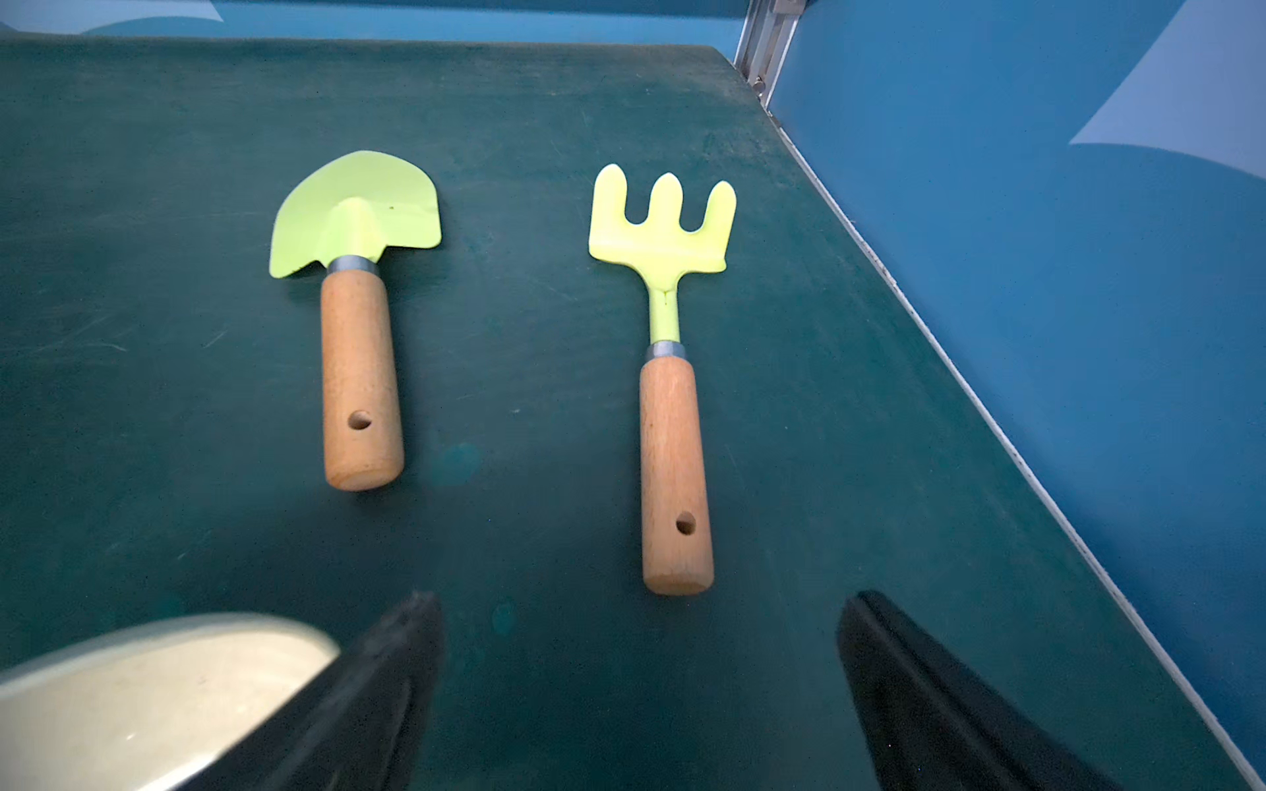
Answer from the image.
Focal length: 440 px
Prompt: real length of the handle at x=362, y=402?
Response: 0.09m.

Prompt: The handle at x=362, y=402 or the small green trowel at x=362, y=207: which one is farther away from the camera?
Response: The small green trowel.

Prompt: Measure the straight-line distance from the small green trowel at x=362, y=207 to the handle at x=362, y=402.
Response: 0.11m.

